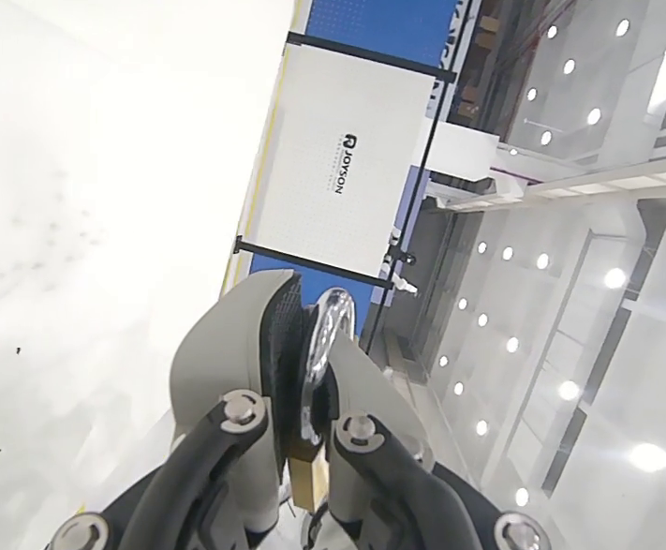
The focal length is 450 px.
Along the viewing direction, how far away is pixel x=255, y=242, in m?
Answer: 3.581 meters
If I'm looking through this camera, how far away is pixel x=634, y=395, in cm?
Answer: 665.8 centimeters
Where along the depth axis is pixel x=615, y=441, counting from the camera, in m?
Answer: 6.658 meters
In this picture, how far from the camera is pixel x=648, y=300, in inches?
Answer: 271.2 inches
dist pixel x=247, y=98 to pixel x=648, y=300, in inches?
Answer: 316.5 inches
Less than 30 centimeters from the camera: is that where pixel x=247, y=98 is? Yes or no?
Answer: no
